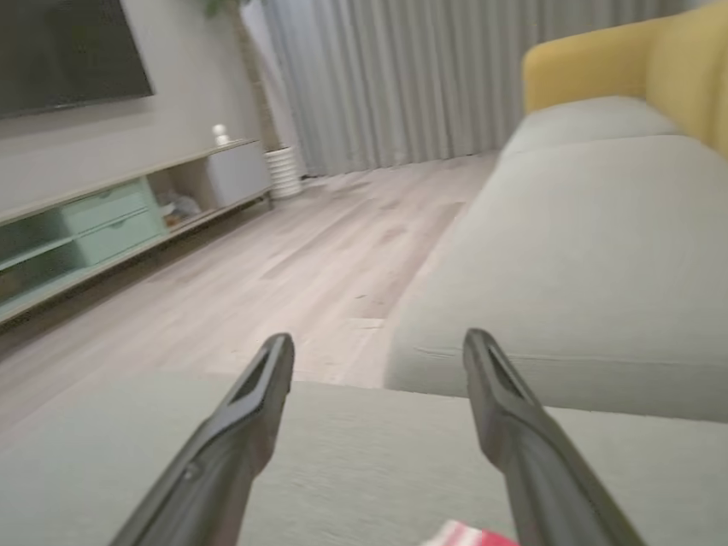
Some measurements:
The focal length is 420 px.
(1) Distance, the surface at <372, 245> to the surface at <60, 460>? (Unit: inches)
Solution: 63
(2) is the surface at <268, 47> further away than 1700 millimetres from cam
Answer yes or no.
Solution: Yes
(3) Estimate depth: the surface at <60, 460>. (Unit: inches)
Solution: 15
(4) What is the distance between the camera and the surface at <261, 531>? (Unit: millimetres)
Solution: 256
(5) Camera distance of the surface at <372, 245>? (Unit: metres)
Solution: 1.93
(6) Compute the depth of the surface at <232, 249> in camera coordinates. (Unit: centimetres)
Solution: 235
